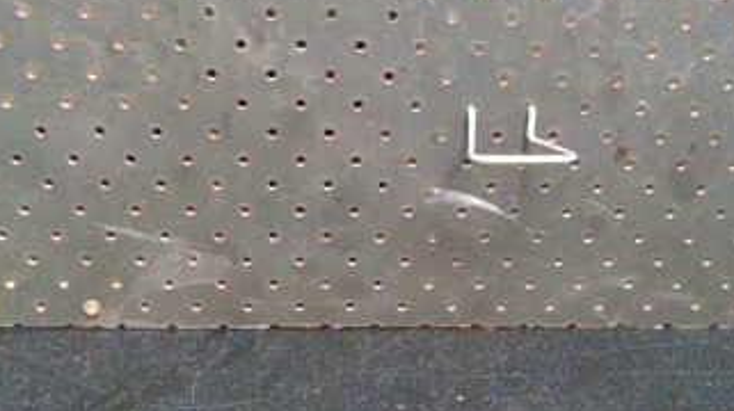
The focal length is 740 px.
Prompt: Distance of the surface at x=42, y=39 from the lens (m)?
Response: 0.309 m

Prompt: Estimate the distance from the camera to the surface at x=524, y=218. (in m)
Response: 0.363 m

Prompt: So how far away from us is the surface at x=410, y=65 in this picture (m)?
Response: 0.329 m

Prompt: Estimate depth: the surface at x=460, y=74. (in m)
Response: 0.333 m

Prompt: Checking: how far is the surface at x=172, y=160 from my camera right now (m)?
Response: 0.336 m

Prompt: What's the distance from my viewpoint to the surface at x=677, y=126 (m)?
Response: 0.352 m

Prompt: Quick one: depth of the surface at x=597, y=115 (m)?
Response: 0.346 m

